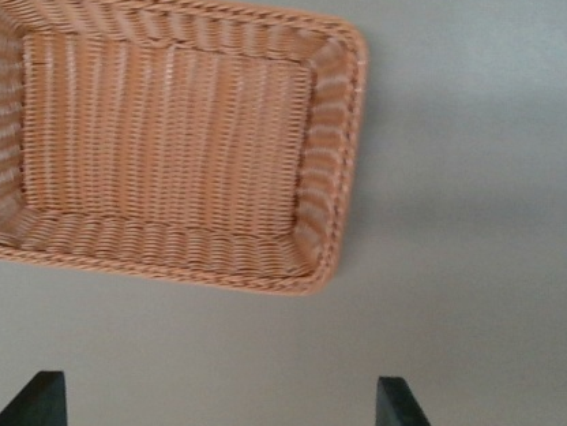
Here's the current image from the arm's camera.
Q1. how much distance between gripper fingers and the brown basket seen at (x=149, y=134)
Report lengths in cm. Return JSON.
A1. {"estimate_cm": 38.1}

